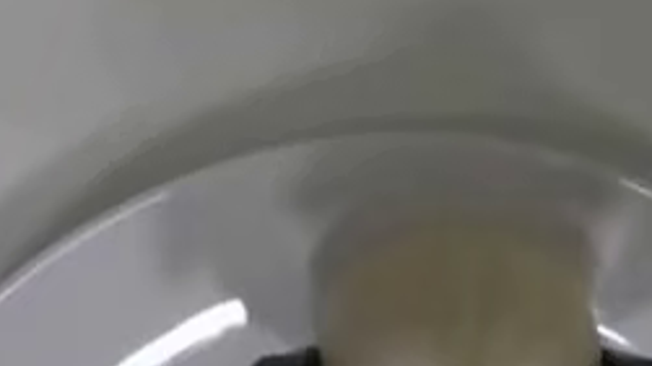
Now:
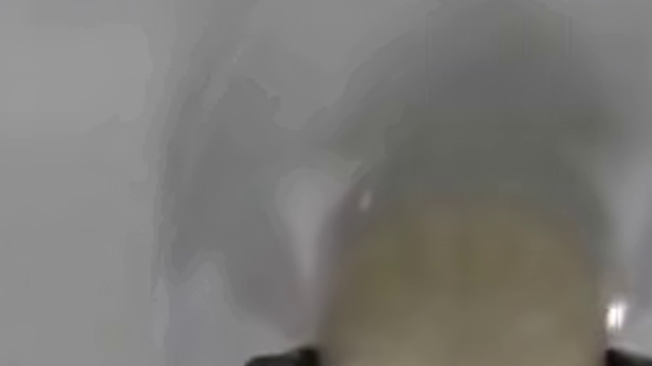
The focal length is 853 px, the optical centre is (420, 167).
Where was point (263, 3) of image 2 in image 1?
out of view
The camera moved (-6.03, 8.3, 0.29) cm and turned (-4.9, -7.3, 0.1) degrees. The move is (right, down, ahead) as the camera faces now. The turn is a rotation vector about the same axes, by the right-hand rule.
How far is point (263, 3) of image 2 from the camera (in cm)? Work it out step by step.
In image 1: out of view, so can't triangulate
Estimated depth ~ 21.5 cm
